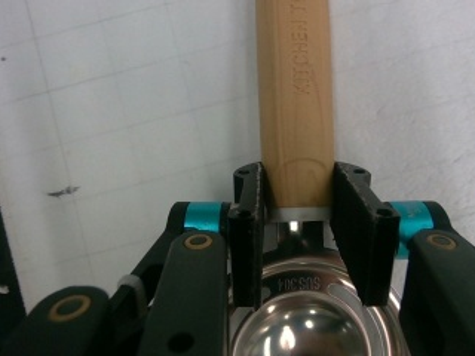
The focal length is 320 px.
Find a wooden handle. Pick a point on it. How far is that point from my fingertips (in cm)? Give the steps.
Where the fingertips would meet: pixel (290, 196), depth: about 11.2 cm
Wooden handle: pixel (293, 20), depth: about 8.4 cm
Ahead = object depth - fingertip depth = 8.4 - 11.2 = -2.8 cm
Right of the fingertips: about -0.2 cm
Down from the fingertips: about -4.8 cm
Straight-line distance = sqrt(ahead^2 + right^2 + down^2) = sqrt((-2.8)^2 + (-0.2)^2 + (-4.8)^2) = 5.6 cm
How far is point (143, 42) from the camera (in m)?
0.113
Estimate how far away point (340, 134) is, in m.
0.111
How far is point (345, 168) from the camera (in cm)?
8.6
